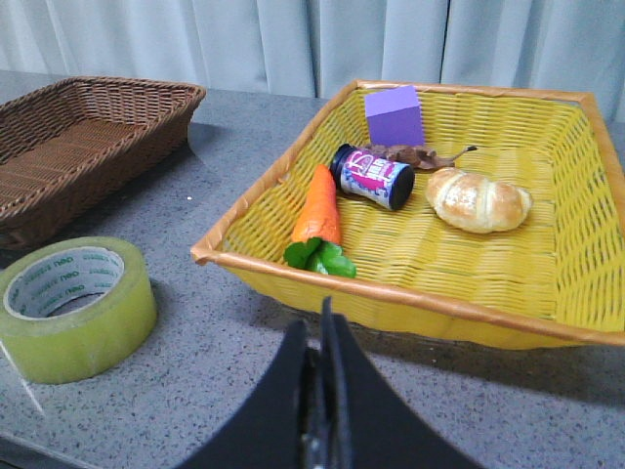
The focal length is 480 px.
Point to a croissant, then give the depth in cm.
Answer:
(479, 199), 42.4 cm

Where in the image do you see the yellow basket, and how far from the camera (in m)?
(410, 292), 0.291 m

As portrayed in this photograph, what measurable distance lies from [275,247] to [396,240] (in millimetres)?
117

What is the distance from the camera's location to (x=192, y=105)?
0.606 meters

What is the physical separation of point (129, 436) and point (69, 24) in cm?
83.0

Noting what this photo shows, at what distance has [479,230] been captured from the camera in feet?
1.419

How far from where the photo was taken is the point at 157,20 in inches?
32.41

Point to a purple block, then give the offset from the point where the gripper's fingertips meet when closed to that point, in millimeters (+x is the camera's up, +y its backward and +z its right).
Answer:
(395, 115), offset (150, -415, 92)

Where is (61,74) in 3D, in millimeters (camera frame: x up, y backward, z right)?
(294, -962, -492)

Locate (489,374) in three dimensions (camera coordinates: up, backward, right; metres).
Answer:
(-0.103, -0.328, 0.122)

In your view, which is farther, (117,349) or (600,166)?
(600,166)

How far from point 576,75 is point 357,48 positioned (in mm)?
304

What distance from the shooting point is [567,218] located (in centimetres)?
43.1

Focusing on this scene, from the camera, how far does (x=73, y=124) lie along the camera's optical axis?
70.2 cm

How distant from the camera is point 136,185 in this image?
1.878 ft

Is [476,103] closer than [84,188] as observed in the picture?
No

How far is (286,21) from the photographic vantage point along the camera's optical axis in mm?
734

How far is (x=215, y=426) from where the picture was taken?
305mm

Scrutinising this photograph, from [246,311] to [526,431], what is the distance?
0.700ft

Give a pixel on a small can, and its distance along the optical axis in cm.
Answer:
(371, 177), 47.5 cm

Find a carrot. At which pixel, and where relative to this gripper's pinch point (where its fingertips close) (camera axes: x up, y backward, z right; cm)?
(316, 210), offset (4.3, -30.0, 0.4)

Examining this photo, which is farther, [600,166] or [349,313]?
[600,166]
